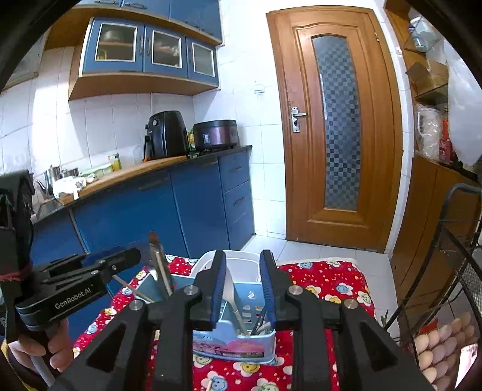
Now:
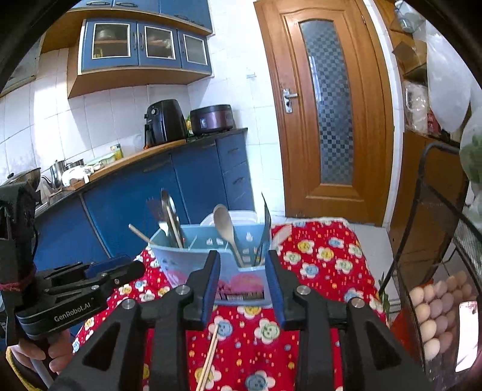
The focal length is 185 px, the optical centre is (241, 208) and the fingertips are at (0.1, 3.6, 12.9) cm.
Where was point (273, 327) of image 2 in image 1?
[272, 386]
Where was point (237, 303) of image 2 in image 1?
[233, 359]
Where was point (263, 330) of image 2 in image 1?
[261, 389]
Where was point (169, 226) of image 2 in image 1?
[158, 274]
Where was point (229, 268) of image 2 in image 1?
[227, 332]
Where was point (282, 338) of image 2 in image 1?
out of view
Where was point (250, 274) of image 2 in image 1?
[250, 340]
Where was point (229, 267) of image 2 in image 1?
[226, 332]
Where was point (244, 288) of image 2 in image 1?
[242, 350]
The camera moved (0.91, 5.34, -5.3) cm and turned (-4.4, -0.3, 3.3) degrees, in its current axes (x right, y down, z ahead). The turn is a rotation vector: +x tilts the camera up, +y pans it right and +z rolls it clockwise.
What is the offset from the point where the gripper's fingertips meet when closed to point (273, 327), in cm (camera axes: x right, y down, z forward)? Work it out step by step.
In image 1: (272, 386)
Lens distortion: too large to triangulate
Estimated depth ~ 23.6 cm
Right of the camera ~ 4.8 cm
Down from the camera ~ 17.9 cm
From the fingertips = (right, down, depth) - fingertips = (4.8, 17.9, 23.6) - (0.1, 3.6, 12.9) = (4.7, 14.3, 10.7) cm
Between the fingers? no
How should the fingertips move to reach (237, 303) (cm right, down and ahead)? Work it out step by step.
In image 1: (233, 359)
Lens distortion: too large to triangulate
Estimated depth ~ 28.5 cm
Right of the camera ~ -0.8 cm
Down from the camera ~ 16.0 cm
From the fingertips = (right, down, depth) - fingertips = (-0.8, 16.0, 28.5) - (0.1, 3.6, 12.9) = (-0.9, 12.4, 15.6) cm
Between the fingers? no
